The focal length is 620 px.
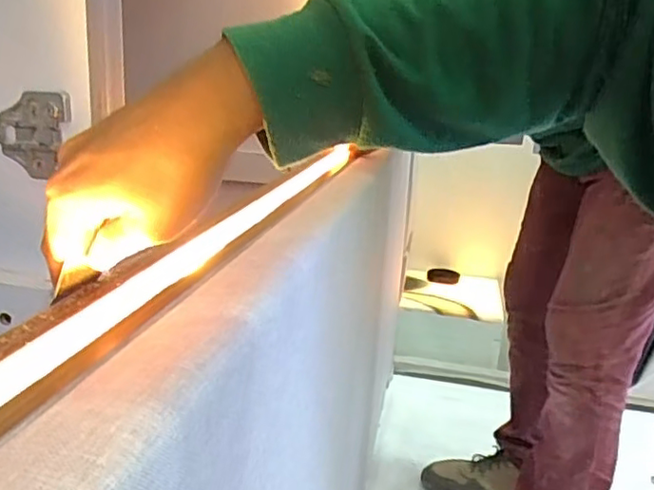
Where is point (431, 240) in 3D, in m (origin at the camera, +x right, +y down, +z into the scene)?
(0.330, -0.014, 1.976)

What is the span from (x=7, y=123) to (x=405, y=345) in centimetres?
159.1

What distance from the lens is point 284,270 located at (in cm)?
46.5

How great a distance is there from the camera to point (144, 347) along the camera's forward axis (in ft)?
1.035

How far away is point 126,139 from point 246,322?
13.1 centimetres

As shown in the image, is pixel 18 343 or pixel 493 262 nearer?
pixel 18 343

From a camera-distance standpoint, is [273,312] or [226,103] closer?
[226,103]

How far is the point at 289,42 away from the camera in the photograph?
285 millimetres

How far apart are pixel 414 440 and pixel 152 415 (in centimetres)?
136.6

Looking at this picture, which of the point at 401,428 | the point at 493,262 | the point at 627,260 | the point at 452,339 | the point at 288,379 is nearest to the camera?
the point at 288,379

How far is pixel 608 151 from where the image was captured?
13.57 inches

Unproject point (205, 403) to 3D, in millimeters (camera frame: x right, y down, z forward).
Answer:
(-59, 77, 299)

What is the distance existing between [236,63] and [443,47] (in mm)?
100

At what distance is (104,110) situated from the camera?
0.383 meters

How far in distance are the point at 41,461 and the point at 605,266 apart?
93.0cm

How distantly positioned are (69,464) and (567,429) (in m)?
0.925

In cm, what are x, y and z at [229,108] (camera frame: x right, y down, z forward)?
(-4.4, -6.2, 27.8)

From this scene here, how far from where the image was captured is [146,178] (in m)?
0.294

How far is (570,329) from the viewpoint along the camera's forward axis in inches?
39.77

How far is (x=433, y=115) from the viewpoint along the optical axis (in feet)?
1.026

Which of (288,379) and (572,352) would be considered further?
(572,352)

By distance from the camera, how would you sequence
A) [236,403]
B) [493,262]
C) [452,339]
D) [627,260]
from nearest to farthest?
[236,403]
[627,260]
[452,339]
[493,262]

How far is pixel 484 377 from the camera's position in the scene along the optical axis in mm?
1841
